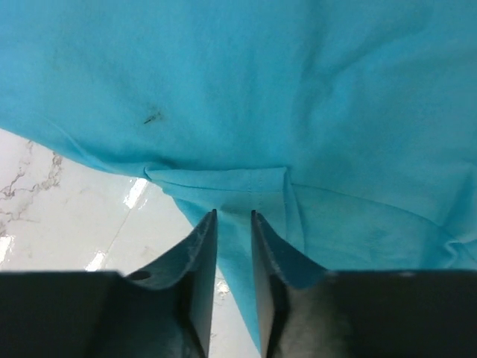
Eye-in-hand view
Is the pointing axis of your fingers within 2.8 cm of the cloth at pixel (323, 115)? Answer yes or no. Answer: No
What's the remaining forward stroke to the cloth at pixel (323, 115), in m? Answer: Approx. 0.044 m
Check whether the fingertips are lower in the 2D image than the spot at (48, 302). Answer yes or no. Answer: No
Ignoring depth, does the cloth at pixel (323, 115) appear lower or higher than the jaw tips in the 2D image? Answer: Higher
